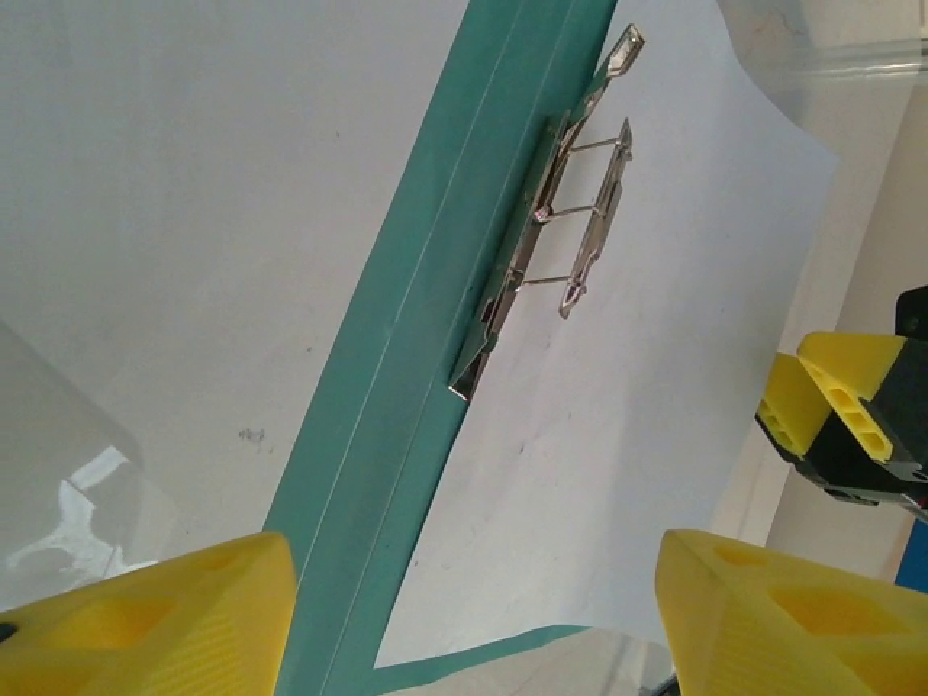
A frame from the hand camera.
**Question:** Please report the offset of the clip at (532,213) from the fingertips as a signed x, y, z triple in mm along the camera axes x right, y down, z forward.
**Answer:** [20, -77, 88]

